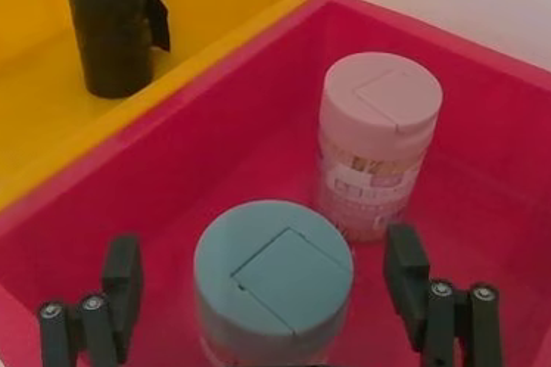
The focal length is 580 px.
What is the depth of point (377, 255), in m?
0.272
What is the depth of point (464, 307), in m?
0.146
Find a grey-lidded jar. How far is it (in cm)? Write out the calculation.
Position in the image: (273, 279)
Edges: (193, 282), (351, 282)
Apparent size = 351 − 193 = 158 px
Real size ≈ 4.6 cm
Distance = focal length × real size / apparent size = 580 × 4.6 / 158 = 16.9 cm
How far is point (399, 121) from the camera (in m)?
0.225
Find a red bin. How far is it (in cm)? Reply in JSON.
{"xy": [535, 258], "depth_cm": 27.1}
